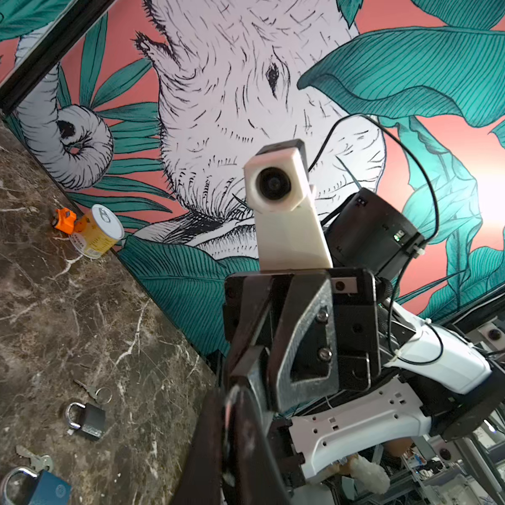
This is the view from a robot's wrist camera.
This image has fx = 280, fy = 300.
> Could you tell me how long the smaller dark padlock located at (91, 423) is in the real world? Answer in a sentence.
I'd guess 5 centimeters.
> Of the two, the yellow can located at (99, 228) and the smaller dark padlock located at (91, 423), which is closest to the camera? Answer in a sentence.
The nearer one is the smaller dark padlock.
> How far are the smaller dark padlock located at (91, 423) and the yellow can located at (99, 228) from each other? Tell me briefly.
Just about 29 centimeters.
